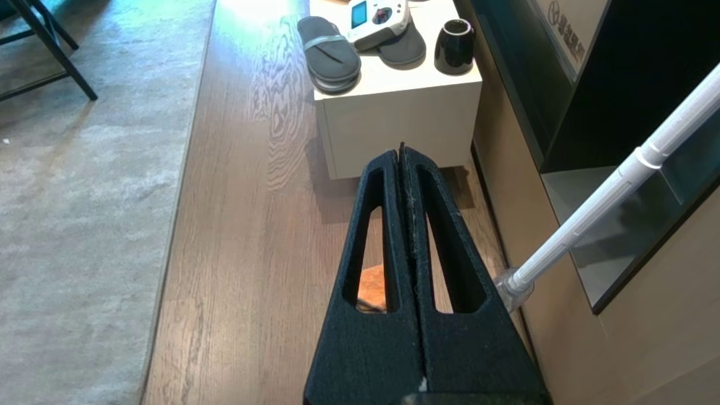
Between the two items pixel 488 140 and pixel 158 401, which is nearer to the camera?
pixel 158 401

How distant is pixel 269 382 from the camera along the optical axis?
42.67 inches

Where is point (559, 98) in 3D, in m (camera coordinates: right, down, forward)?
(0.348, -0.184, 0.808)

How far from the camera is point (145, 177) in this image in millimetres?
1454

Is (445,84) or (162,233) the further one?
(162,233)

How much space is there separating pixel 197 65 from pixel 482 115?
1.13 m

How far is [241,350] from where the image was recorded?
113.1 cm

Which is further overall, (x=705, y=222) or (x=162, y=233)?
(x=162, y=233)

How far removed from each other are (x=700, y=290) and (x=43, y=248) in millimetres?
1533

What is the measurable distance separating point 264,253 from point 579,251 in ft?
2.63

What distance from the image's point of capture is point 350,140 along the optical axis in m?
1.16

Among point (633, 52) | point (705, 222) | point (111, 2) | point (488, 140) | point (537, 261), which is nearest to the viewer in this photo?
point (705, 222)

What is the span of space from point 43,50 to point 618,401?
2.29 meters

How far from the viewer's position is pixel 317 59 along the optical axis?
105.5cm

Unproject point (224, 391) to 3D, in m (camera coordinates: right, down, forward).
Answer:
(-0.319, 0.435, 1.080)

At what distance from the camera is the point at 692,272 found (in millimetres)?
574

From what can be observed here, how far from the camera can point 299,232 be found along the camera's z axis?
4.304ft

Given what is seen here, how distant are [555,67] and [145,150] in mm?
1288

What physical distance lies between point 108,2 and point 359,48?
160.9 cm

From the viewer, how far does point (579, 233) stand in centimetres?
71.2

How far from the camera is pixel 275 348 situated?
3.702 ft

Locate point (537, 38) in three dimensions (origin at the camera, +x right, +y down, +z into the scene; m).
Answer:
(0.327, -0.307, 0.847)

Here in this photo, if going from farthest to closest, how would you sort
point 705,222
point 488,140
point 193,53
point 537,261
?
point 193,53, point 488,140, point 537,261, point 705,222
